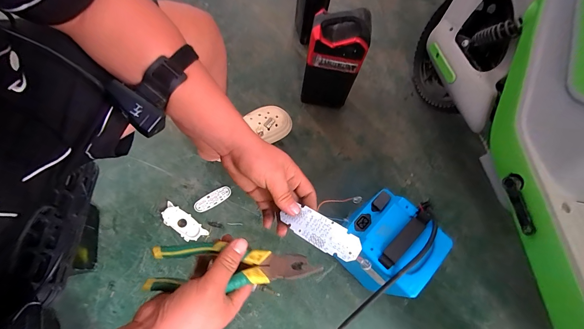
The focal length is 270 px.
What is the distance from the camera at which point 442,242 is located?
0.565m

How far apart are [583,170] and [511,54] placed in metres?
0.319

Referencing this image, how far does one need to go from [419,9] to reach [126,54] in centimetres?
130.8

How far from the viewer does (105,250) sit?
752 mm

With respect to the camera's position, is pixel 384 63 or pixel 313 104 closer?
pixel 313 104

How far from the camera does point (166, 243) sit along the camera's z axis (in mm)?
771

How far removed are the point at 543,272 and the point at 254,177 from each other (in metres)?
0.631

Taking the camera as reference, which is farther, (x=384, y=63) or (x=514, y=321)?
(x=384, y=63)

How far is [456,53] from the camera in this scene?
0.768 meters

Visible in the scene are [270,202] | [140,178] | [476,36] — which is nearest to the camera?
[270,202]

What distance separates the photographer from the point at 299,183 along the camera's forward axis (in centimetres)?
36.4

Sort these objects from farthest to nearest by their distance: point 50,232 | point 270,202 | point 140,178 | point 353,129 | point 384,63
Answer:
1. point 384,63
2. point 353,129
3. point 140,178
4. point 50,232
5. point 270,202

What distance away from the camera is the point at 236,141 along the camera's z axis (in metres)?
0.328

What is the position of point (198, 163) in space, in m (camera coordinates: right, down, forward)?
(-0.297, -0.002, 0.859)

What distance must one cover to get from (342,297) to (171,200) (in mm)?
564

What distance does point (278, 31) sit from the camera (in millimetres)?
1076

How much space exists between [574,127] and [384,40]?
0.758 metres

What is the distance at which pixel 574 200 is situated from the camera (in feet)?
1.874

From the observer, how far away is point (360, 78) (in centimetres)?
104.0

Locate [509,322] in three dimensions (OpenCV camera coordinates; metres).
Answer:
(0.600, 0.436, 0.748)

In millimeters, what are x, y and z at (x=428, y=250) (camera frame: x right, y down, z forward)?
(277, 175, 551)

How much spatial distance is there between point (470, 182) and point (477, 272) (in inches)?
11.09

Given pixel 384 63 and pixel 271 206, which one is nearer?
pixel 271 206
